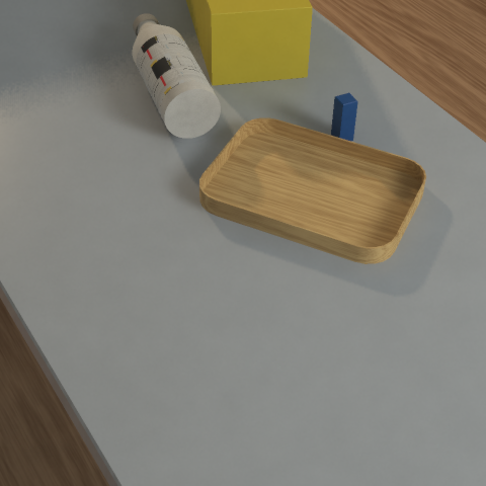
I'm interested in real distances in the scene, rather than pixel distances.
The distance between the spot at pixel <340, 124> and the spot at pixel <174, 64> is 18.4 cm.
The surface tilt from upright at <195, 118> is 0 deg.
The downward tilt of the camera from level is 44 deg.
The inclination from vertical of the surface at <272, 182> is 90 deg.
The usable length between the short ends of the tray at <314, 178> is 19.6 cm.
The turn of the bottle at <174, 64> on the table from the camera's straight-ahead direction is 20 deg.
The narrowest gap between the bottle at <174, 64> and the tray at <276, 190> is 2.7 cm.
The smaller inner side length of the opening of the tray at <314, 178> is 14.1 cm.
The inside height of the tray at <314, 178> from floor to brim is 1.8 cm.
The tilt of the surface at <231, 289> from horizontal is 0 deg.
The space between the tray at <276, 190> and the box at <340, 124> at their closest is 1.3 cm.
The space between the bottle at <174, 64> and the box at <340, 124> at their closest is 11.7 cm.
